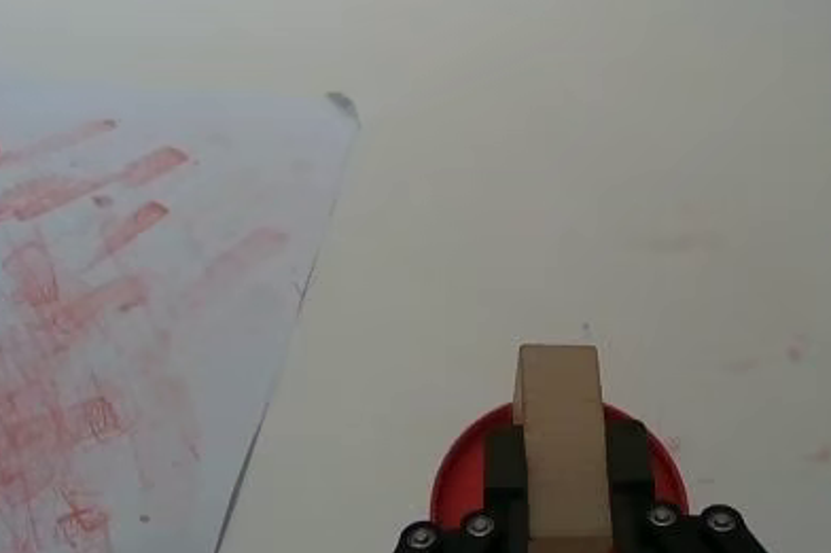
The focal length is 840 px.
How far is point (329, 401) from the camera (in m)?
0.239
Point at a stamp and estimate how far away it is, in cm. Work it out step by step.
Location: (564, 456)
Opposite edges: (525, 466), (606, 460)
Size in the image = √((606 - 525)² + (466 - 460)²) = 81 px
True size ≈ 1.6 cm
Depth = focal length × true size / size in the image = 840 × 1.6 / 81 = 16.6 cm
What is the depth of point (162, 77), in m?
0.329
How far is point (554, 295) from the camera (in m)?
0.269
